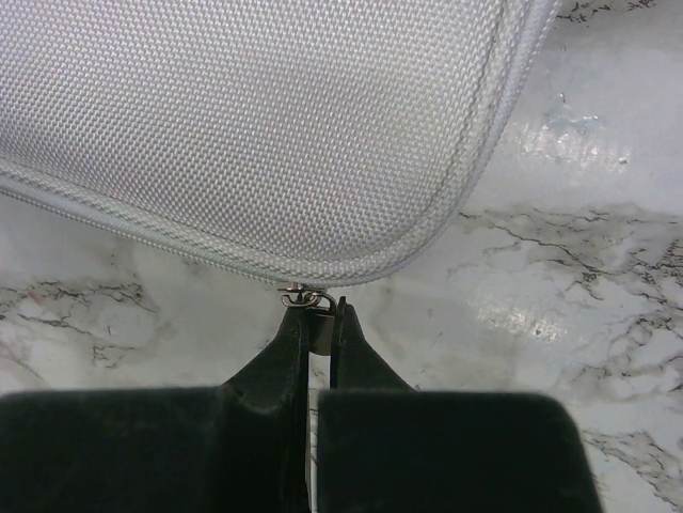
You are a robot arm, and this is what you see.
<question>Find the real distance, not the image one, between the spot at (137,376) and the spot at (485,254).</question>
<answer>About 0.200 m apart.</answer>
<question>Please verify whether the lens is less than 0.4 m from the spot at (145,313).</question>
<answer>Yes</answer>
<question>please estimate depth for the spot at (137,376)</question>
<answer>0.237 m from the camera.</answer>
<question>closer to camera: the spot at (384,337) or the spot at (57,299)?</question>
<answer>The closer one is the spot at (384,337).</answer>
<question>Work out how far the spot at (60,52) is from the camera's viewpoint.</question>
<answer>The spot at (60,52) sits about 0.106 m away.</answer>
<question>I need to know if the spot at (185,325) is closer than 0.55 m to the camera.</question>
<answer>Yes</answer>
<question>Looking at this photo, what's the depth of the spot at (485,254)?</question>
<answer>Depth: 0.187 m.</answer>
